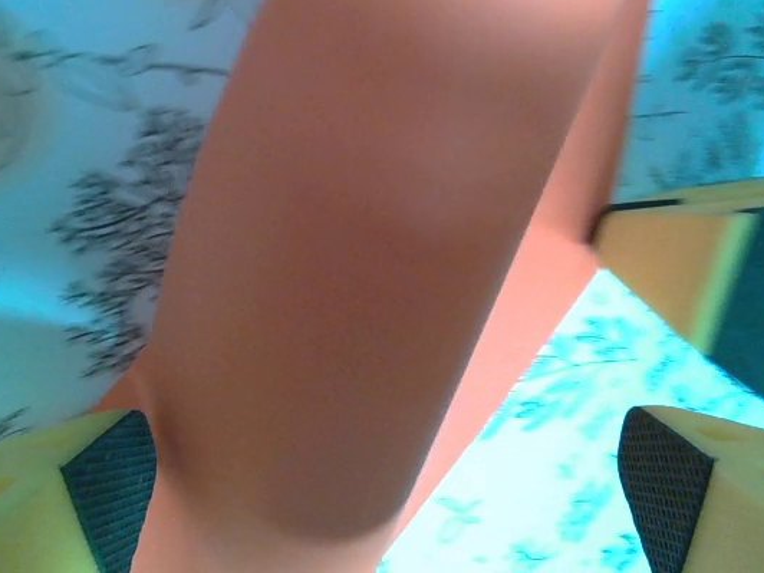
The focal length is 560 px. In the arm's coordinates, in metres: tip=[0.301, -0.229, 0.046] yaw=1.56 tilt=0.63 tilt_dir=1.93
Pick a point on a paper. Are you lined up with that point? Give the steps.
Paper: at (371, 243)
Spot straight below the gripper: (317, 375)
Gap right in the image ≈ 0.013 m
Gap up in the image ≈ 0.026 m
Image right, in the arm's axes = (cos(yaw), sin(yaw)) = (cos(1.56), sin(1.56)) = (0.011, 1.000)
Image up, in the arm's axes = (-sin(yaw), cos(yaw)) = (-1.000, 0.011)
Move = gap right × image right + gap up × image up = 0.013 × (0.011, 1.000) + 0.026 × (-1.000, 0.011) = (-0.026, 0.013) m
New position = tip + move = (0.301, -0.229) + (-0.026, 0.013) = (0.275, -0.216) m
Distance to move = √((-0.026)² + 0.013²) = 0.029 m
Lined up (within 0.02 m)? 0.029 ≥ 0.02, so no
